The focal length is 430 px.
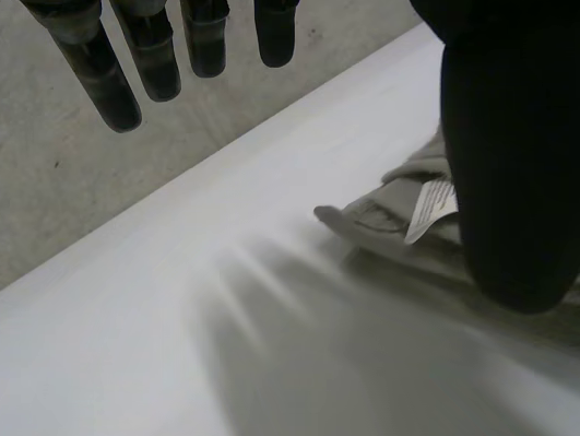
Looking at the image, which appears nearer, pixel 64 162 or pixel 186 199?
pixel 186 199

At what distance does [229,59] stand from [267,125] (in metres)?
0.111

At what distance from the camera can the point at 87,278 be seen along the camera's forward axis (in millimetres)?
417

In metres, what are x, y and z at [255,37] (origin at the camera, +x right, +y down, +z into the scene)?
(-0.052, -0.267, 0.636)

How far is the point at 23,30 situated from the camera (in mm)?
526

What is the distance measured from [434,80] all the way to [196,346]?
345 mm

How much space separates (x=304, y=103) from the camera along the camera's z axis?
2.069 ft

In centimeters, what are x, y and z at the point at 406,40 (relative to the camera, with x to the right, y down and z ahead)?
(18.2, -27.5, 66.8)

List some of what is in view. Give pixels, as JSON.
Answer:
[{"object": "small white label", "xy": [431, 207]}]

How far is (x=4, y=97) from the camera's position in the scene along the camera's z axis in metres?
0.532

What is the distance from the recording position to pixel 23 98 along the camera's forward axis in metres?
0.540

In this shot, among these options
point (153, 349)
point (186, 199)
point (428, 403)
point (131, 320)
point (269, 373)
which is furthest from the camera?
point (186, 199)

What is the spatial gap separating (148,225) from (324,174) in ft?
0.757

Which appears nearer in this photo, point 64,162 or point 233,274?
point 233,274

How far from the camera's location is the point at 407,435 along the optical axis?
0.129 meters

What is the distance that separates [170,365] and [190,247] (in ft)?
0.470

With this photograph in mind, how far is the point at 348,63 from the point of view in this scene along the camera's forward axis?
27.70 inches

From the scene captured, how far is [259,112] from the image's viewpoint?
2.177 ft
